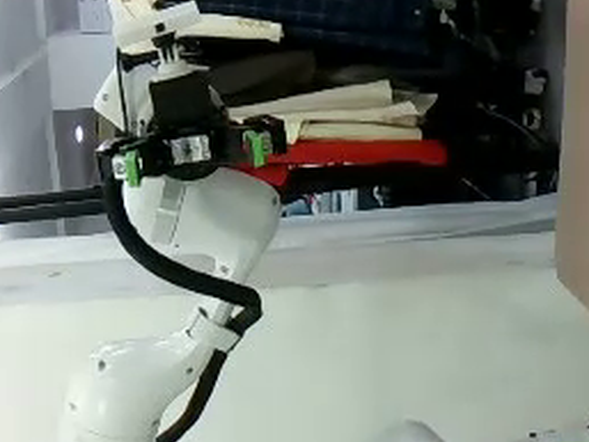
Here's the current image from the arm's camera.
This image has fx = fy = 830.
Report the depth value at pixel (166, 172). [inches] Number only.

27.3

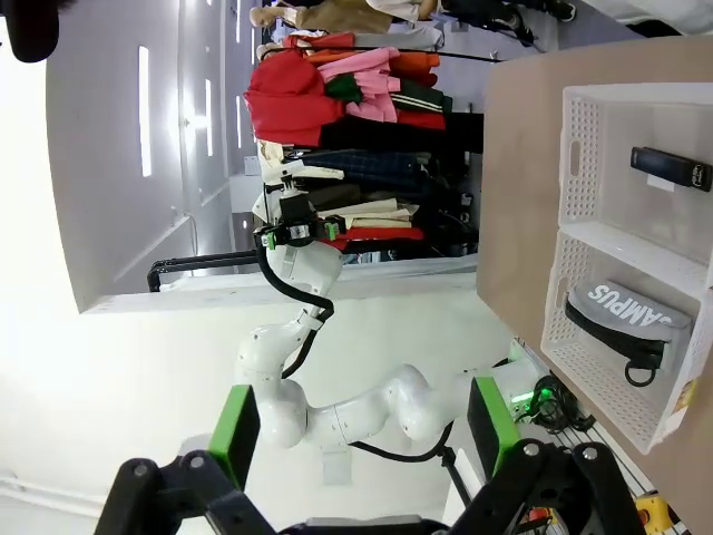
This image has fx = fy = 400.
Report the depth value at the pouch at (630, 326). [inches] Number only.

16.7

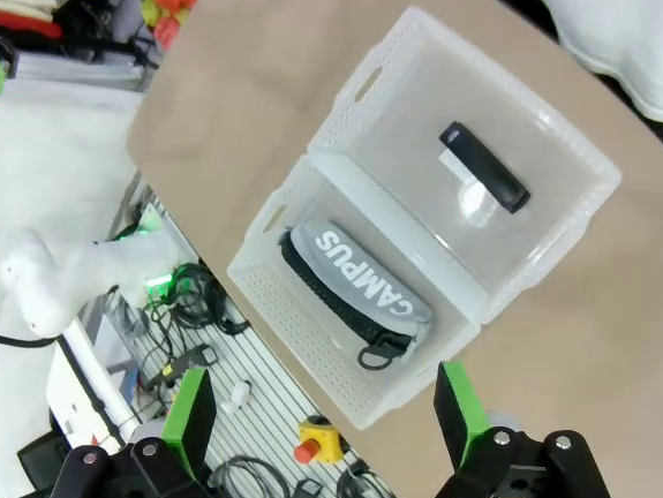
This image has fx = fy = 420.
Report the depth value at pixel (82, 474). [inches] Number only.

3.0

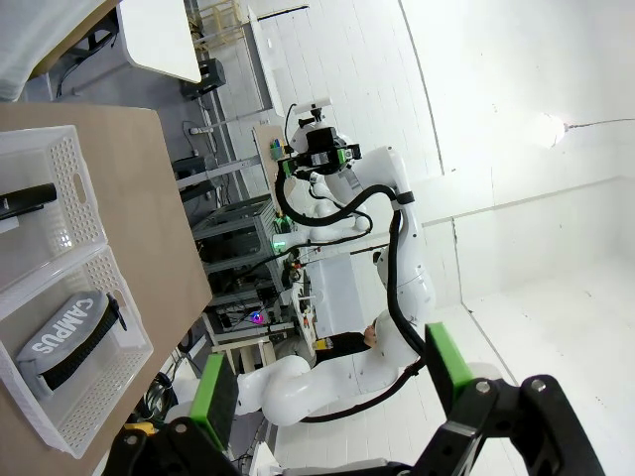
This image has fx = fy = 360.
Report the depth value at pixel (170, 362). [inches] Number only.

38.0

